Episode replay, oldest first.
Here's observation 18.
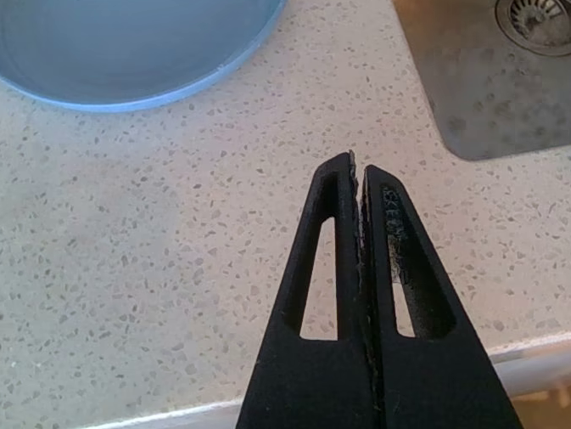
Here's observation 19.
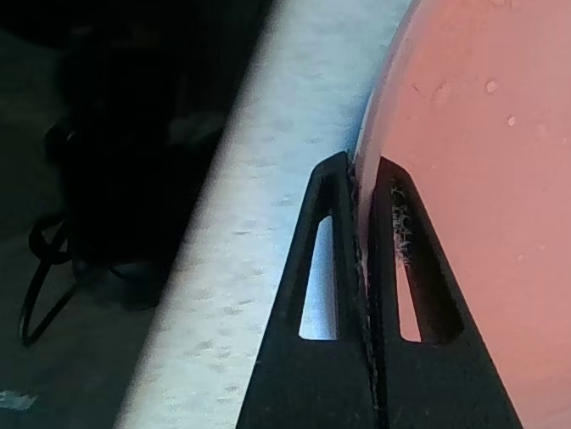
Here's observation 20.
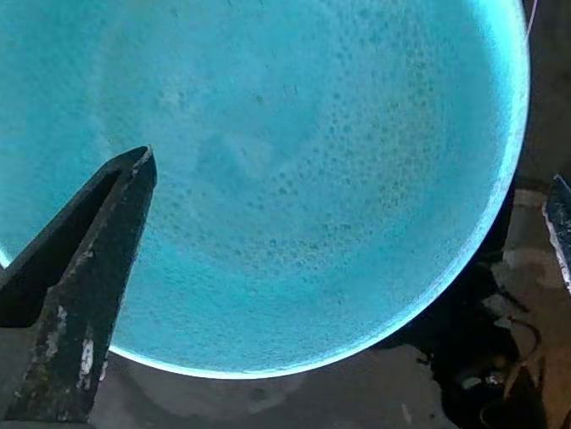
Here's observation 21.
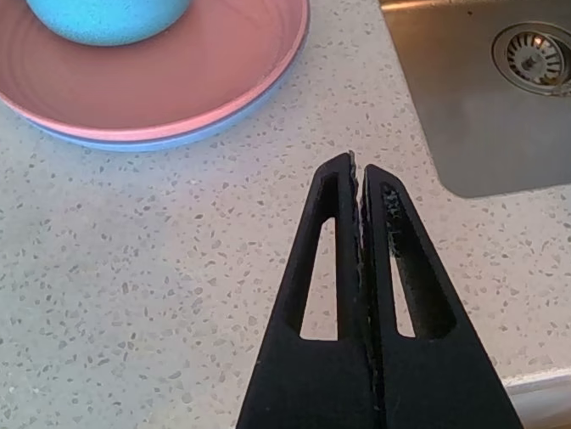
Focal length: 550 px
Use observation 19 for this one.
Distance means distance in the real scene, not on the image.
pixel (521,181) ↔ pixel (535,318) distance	0.051 m
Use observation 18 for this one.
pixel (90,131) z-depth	0.314 m
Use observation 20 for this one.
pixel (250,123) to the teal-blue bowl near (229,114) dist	0.006 m
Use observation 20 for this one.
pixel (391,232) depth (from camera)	0.144 m
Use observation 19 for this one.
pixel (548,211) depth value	0.187 m
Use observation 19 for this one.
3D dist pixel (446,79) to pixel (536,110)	0.042 m
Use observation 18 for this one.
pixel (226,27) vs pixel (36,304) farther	pixel (226,27)
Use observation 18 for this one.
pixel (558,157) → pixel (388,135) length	0.092 m
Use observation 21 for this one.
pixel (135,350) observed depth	0.272 m
